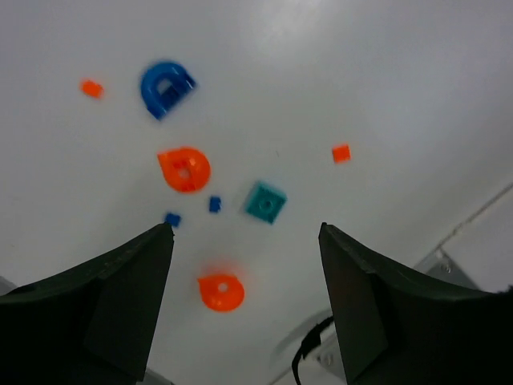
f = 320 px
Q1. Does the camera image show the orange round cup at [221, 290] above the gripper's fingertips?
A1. no

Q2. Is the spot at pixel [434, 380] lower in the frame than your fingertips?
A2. yes

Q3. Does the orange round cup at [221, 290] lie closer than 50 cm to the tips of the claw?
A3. yes

